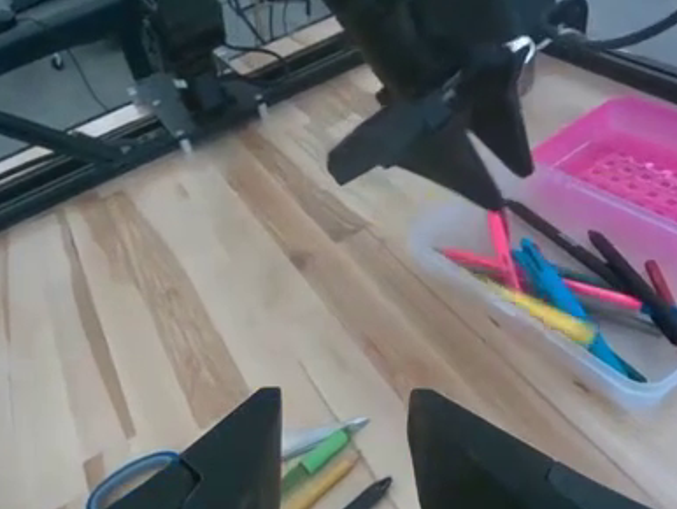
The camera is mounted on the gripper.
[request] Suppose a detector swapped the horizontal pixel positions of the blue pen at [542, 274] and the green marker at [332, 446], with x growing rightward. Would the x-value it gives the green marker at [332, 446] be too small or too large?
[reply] too large
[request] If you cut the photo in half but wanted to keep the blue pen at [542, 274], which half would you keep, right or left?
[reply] right
